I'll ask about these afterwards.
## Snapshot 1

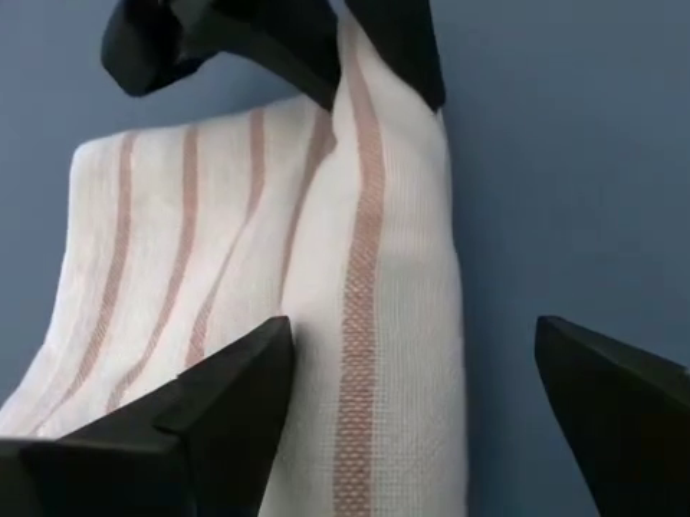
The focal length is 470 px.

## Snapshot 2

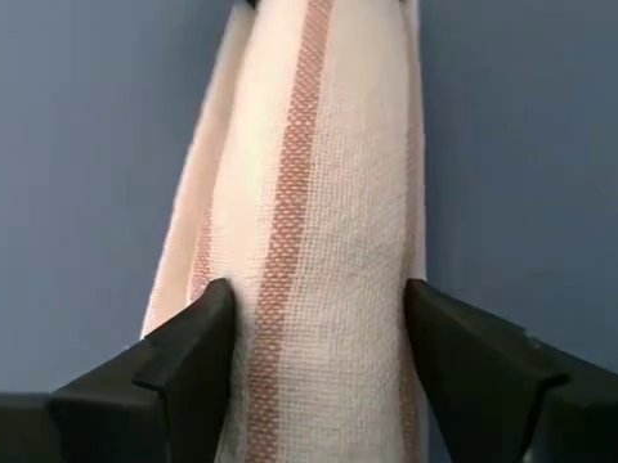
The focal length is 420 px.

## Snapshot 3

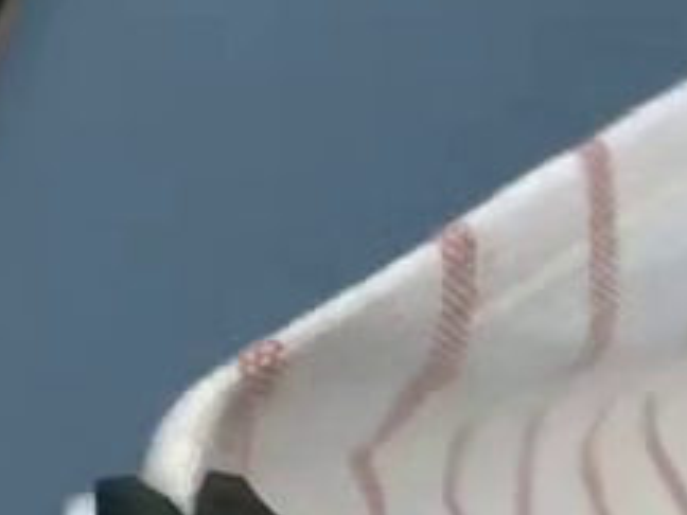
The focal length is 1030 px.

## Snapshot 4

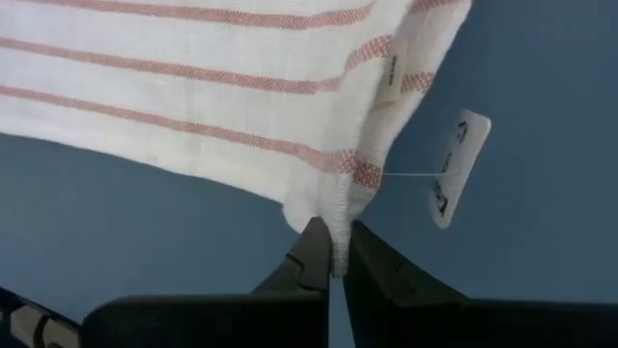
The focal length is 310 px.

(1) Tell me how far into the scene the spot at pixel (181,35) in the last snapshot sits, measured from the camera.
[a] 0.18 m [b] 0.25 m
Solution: [a] 0.18 m
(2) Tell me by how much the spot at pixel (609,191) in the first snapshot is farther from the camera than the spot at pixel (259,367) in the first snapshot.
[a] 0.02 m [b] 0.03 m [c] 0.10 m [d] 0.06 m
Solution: [d] 0.06 m
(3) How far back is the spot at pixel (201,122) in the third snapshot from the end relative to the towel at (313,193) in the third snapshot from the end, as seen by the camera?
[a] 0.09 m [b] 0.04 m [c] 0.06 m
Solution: [b] 0.04 m
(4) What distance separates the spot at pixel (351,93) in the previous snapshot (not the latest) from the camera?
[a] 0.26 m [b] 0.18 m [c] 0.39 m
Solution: [c] 0.39 m
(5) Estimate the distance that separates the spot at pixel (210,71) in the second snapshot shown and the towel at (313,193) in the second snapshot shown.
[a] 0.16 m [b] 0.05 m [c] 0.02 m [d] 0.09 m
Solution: [d] 0.09 m
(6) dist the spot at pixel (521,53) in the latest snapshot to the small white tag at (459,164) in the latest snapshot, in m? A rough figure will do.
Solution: 0.06 m
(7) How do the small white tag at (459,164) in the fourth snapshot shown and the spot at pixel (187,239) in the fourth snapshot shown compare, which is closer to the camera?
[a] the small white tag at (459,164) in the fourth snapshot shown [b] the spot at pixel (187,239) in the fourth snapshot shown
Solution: [a] the small white tag at (459,164) in the fourth snapshot shown
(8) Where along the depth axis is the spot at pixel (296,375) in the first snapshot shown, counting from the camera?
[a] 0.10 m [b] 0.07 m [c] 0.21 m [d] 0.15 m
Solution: [a] 0.10 m
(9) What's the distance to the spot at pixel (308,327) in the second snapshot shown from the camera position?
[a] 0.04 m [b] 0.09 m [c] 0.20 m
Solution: [b] 0.09 m
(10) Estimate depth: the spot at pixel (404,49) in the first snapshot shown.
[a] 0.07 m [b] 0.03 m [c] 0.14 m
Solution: [c] 0.14 m
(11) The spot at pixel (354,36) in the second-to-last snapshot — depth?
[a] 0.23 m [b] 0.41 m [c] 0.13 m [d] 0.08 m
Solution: [b] 0.41 m
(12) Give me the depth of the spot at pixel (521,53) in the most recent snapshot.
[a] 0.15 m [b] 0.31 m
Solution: [a] 0.15 m
